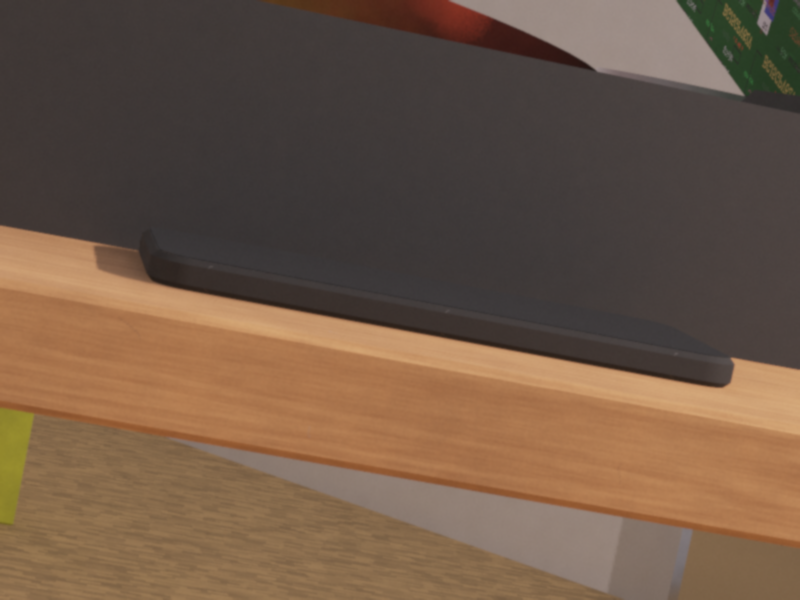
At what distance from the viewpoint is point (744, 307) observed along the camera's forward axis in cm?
69.2

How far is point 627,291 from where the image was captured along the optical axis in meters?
0.683

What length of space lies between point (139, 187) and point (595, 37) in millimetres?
3589

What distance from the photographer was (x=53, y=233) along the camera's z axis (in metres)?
0.645

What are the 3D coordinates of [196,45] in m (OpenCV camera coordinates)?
(-0.057, -0.071, 0.647)

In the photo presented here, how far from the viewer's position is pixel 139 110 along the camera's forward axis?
0.646 meters

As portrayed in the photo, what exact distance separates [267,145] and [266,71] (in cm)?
2.1

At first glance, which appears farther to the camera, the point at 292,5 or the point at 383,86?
the point at 292,5

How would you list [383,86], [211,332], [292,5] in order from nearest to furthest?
1. [211,332]
2. [383,86]
3. [292,5]

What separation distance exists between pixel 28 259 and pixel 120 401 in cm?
6.1

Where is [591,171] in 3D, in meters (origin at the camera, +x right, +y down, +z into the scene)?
(0.056, -0.037, 0.676)

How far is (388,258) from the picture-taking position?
2.187ft

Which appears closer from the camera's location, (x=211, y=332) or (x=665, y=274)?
(x=211, y=332)

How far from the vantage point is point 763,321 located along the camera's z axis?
694 millimetres

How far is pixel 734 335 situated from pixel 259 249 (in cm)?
15.1

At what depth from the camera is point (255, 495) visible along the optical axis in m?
4.353

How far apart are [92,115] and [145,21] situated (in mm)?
30

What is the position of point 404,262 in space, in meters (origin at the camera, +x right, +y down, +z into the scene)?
(0.001, -0.011, 0.668)

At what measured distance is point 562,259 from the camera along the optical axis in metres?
0.678

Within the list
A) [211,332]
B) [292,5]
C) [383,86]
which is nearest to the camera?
[211,332]

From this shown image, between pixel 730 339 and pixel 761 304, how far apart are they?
14mm

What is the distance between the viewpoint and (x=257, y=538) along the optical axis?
13.044ft
